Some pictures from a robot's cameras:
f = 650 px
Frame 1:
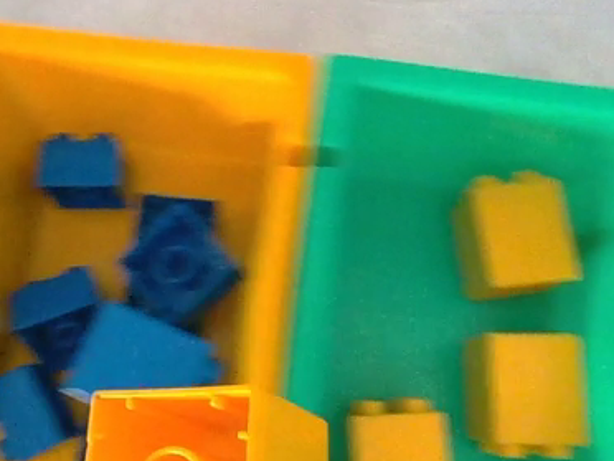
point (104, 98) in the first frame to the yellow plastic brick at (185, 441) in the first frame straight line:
14.8 cm
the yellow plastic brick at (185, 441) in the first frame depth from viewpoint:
11.7 cm
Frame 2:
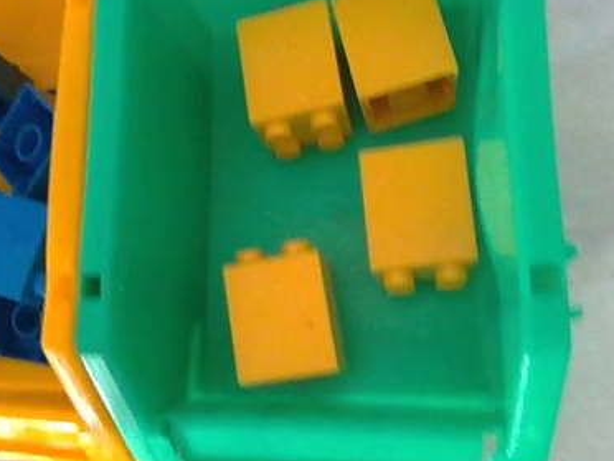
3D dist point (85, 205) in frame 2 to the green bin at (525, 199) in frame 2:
11.3 cm
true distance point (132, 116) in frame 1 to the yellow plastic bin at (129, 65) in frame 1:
3.4 cm
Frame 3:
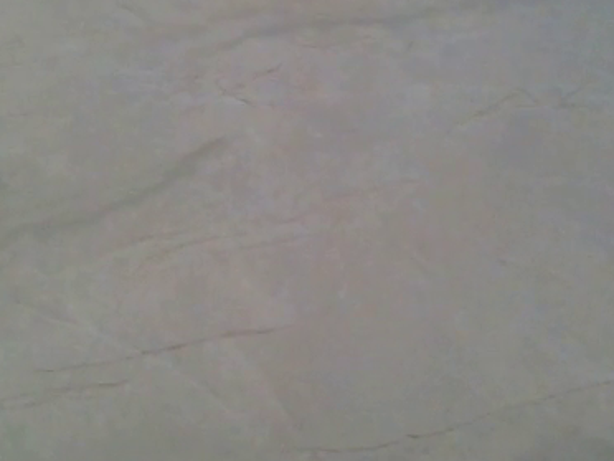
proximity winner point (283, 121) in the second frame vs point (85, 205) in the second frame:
point (85, 205) in the second frame
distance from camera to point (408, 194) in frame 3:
19.5 cm
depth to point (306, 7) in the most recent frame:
25.2 cm
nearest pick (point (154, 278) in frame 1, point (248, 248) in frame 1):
point (154, 278) in frame 1
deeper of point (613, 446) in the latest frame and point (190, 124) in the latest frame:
point (190, 124) in the latest frame
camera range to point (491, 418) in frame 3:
15.2 cm
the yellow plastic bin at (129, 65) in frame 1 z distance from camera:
20.7 cm
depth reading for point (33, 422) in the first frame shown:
21.8 cm
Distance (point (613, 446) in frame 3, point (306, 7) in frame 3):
18.2 cm
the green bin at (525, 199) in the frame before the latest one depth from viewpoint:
15.4 cm
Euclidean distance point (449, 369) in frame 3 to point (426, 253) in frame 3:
3.5 cm
